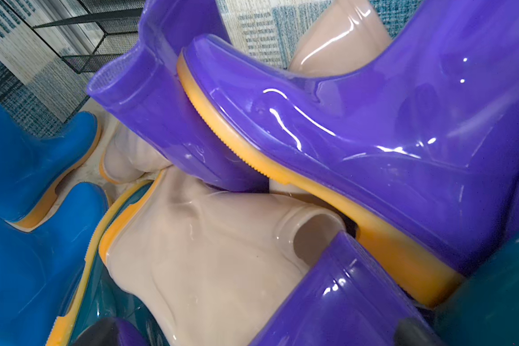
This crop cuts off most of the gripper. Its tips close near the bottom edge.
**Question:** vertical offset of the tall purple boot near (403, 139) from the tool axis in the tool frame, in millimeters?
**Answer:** The gripper should go 26 millimetres up.

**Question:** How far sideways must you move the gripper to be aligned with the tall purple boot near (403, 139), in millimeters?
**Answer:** Maybe 80 millimetres to the right.

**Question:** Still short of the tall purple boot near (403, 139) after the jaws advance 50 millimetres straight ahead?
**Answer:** yes

